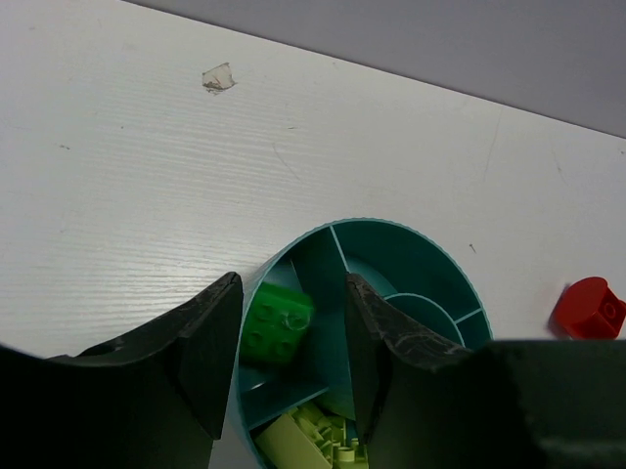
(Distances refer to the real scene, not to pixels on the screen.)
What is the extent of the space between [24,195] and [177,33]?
0.168 m

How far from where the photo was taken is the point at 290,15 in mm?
313

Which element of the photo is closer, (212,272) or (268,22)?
(212,272)

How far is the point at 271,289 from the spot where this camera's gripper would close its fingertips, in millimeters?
67

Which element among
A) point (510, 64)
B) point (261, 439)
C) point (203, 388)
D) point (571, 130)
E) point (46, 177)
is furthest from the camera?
point (571, 130)

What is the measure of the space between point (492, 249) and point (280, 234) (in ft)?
0.688

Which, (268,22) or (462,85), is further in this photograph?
(462,85)

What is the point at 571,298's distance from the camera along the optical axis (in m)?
0.365

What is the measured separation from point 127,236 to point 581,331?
386 millimetres

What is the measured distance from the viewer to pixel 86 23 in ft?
0.910

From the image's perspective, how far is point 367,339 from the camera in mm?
93

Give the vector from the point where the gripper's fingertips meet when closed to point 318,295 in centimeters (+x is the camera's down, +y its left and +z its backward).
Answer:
(1.8, -1.3, -8.2)

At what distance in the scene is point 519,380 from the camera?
34mm

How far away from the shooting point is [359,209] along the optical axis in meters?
0.321

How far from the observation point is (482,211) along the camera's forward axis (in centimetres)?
37.0

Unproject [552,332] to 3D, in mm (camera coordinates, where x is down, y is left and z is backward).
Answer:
(91, -236, -364)

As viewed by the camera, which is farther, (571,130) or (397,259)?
(571,130)

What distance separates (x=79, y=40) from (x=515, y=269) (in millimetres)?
414

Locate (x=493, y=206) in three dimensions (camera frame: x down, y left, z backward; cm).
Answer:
(-3.1, -18.6, -37.7)

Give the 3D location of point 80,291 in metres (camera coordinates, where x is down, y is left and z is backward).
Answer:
(0.033, 0.138, -0.234)

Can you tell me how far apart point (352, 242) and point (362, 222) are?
36mm

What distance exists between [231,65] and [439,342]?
296 mm

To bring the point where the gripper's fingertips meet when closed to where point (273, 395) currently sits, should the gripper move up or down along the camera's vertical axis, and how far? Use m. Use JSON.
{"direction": "down", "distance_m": 0.064}

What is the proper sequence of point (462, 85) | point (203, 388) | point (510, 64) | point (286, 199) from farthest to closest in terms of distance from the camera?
point (462, 85), point (510, 64), point (286, 199), point (203, 388)

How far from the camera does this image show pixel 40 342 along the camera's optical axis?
22.0cm

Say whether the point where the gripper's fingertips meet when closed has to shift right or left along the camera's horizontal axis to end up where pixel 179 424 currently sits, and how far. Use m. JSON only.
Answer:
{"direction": "left", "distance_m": 0.021}

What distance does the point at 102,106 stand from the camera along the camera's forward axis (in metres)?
0.267
